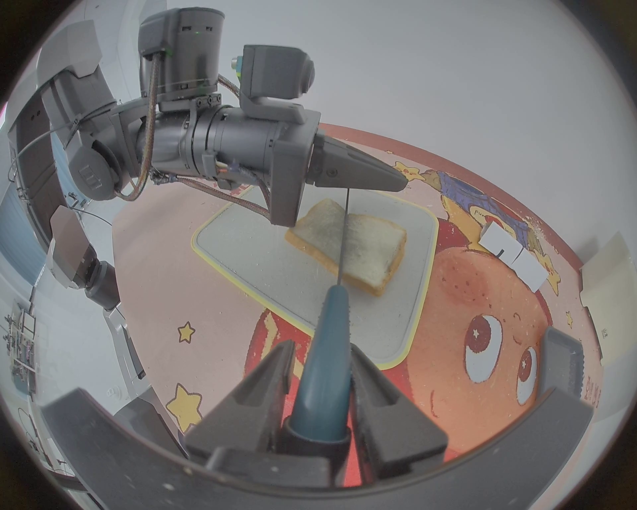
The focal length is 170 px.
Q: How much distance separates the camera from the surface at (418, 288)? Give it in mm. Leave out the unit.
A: 142
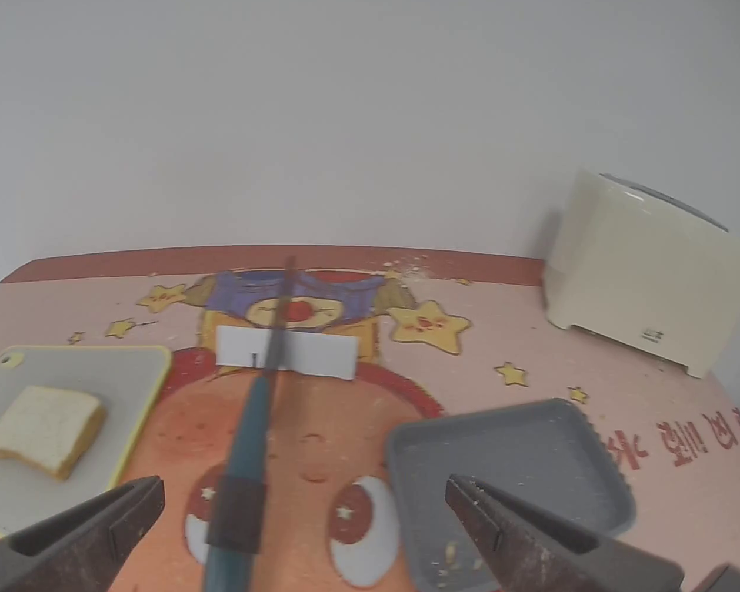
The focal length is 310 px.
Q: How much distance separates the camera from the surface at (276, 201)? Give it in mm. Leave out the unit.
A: 424
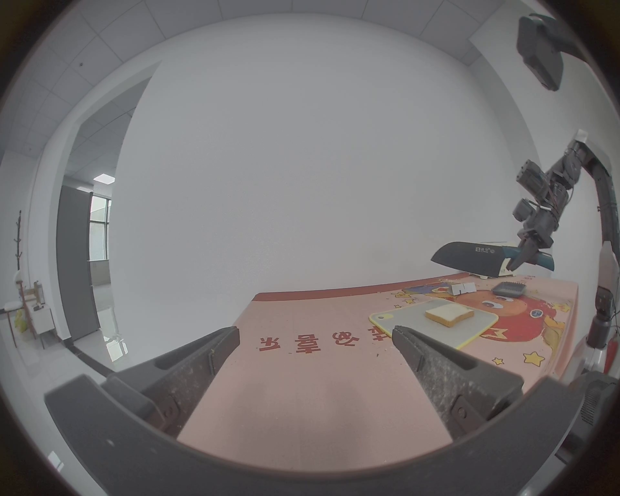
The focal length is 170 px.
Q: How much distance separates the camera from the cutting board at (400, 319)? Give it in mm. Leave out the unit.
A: 327
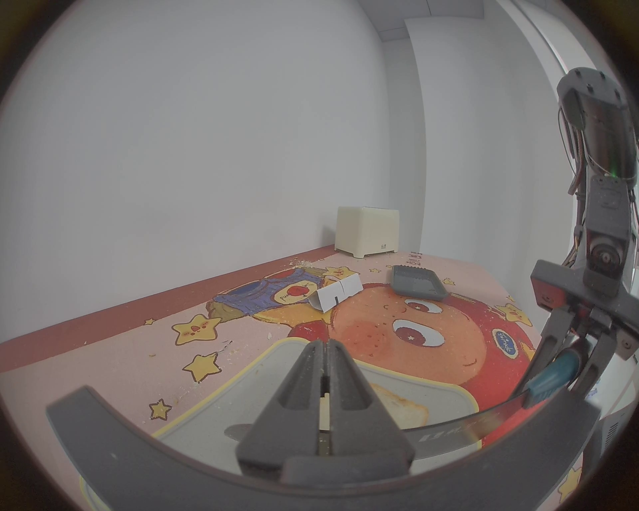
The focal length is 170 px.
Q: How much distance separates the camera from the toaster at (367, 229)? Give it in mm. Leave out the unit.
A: 524
